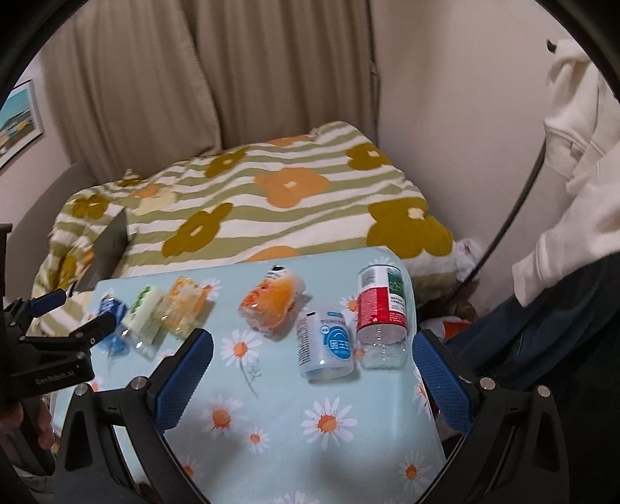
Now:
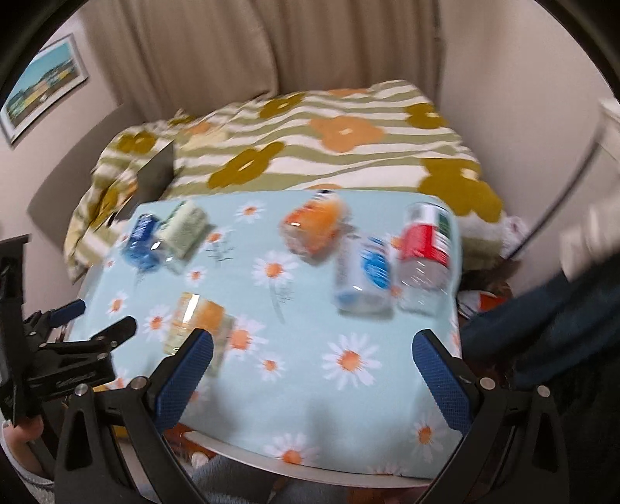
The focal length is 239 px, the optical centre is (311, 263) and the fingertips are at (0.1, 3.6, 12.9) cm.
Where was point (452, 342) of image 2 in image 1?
[418, 392]
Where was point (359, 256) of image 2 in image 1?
[319, 333]
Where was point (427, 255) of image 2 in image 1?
[383, 319]
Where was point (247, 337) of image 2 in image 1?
[228, 415]
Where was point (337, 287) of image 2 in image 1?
[303, 361]
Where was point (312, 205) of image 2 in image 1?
[266, 285]
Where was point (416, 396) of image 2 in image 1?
[396, 441]
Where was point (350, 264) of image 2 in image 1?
[311, 341]
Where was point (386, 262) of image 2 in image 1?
[345, 332]
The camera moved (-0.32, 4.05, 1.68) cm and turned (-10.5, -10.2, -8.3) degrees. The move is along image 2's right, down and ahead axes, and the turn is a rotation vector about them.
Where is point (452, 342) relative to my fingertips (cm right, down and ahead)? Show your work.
Match in image 1: (418, 392)
Lens distortion: too large to triangulate
Depth ≈ 19.2 cm
Right of the camera ≈ 13.6 cm
Down from the camera ≈ 7.5 cm
From the fingertips = (right, down, depth) - fingertips = (13.6, 7.5, 19.2) - (0.1, 3.6, 12.9) = (13.5, 3.9, 6.3) cm
Between the fingers? no
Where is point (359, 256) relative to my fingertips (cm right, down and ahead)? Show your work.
Match in image 1: (319, 333)
Lens distortion: small
Corrected for the turn = (319, 333) rotated by (10.5, 10.2, 8.3) degrees = (354, 292)
Shift in y = 292 - 256 = 36 px
Pixels from centre = 292 - 263 = 29 px
Depth = (focal length × move down - pixels from centre × move ahead) / shift = (239 × 4.05 - 29 × 1.68) / 36 = (967.95 - 48.72) / 36 = 919.23 / 36 = 25.5 cm
Right of the camera = (x - centre x) × depth / focal length = (359 - 311) × 25.5 / 239 = 5.1 cm
Down from the camera = (y - centre y) × depth / focal length = (256 - 263) × 25.5 / 239 = -0.7 cm
From the fingertips = (right, down, depth) - fingertips = (5.1, -0.7, 25.5) - (0.1, 3.6, 12.9) = (5.0, -4.3, 12.6) cm
Between the fingers? no
